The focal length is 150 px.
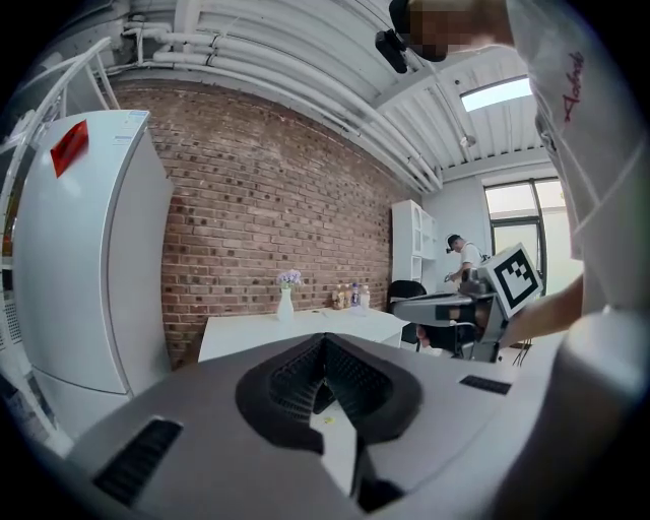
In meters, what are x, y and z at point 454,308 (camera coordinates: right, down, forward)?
(0.151, 0.057, 0.143)

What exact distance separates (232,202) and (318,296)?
36.49 inches

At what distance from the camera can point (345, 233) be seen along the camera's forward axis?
1.405m

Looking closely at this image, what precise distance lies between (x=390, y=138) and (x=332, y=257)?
5.663ft

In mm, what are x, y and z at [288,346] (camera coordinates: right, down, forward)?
(-23, 57, 91)

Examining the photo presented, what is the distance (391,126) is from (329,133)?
0.640 meters

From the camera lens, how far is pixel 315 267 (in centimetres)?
121.5

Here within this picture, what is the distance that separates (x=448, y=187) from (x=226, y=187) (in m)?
3.280

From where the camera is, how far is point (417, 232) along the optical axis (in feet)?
5.420

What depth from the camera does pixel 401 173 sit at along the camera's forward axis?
2.010 meters

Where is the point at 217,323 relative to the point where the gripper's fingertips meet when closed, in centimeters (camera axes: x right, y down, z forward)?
(-59.9, 30.5, 60.8)

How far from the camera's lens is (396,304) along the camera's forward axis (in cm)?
19.8

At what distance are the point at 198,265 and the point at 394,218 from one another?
194.1 cm

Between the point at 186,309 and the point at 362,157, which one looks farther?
the point at 362,157

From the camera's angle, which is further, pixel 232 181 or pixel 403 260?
pixel 403 260

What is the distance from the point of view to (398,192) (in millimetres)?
2025

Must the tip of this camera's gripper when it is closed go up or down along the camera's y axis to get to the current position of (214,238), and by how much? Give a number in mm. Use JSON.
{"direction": "up", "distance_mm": 180}

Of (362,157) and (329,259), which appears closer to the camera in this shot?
(329,259)

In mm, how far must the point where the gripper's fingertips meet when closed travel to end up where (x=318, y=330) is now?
778

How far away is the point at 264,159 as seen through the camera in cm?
97.0

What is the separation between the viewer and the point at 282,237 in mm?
1061

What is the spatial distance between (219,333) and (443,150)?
10.918ft

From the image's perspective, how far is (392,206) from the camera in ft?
5.791

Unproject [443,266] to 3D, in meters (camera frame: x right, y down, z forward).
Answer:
(2.024, 0.128, 2.239)

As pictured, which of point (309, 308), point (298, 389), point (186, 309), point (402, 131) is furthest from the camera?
point (402, 131)

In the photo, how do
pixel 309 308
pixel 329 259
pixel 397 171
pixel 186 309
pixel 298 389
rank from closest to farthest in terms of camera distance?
pixel 298 389 → pixel 186 309 → pixel 309 308 → pixel 329 259 → pixel 397 171

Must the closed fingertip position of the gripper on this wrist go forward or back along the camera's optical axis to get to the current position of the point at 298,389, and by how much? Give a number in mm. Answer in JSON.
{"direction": "back", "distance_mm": 35}
